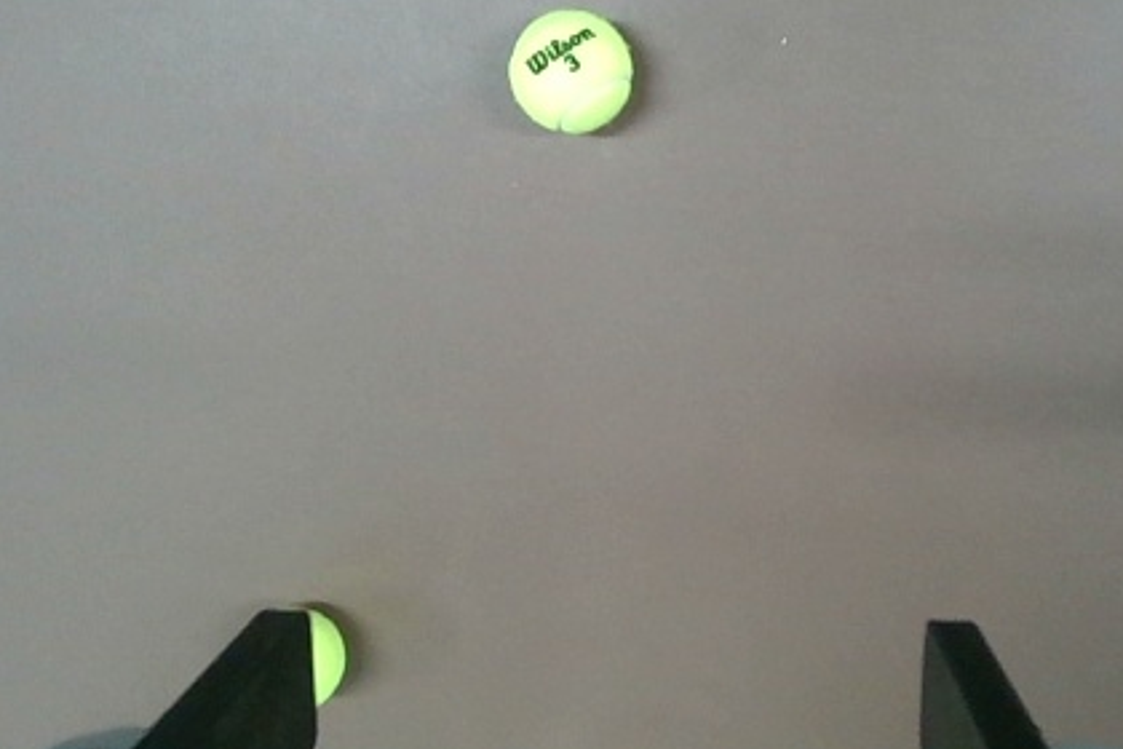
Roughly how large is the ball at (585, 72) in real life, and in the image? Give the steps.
True size ≈ 6.7 cm
Edges: (509, 72), (632, 72)
Size in pixels = 632 - 509 = 123 px
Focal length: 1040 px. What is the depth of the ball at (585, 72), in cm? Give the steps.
Distance = focal length * true size / size in pixels = 1040 * 6.7 / 123 = 56.7 cm
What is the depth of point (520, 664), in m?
0.694
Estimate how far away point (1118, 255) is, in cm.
61.8
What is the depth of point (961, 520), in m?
0.654
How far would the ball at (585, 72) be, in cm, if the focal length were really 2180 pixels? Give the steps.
Distance = focal length * true size / size in pixels = 2180 * 6.7 / 123 = 118.7 cm
